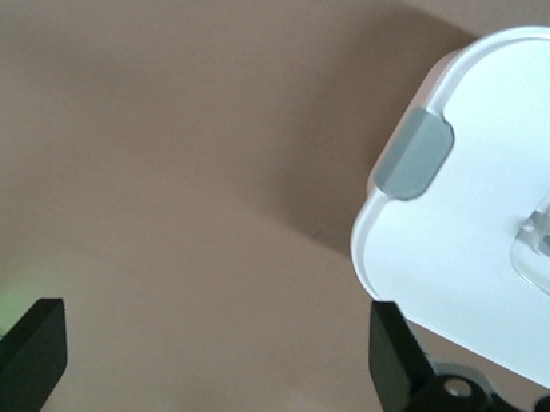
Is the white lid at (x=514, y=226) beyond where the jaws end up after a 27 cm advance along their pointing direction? no
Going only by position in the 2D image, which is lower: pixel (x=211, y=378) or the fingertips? pixel (x=211, y=378)
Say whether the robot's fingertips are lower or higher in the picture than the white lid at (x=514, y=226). lower
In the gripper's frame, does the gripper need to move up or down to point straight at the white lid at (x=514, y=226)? down
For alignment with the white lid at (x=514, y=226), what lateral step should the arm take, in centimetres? right by 20.2 cm
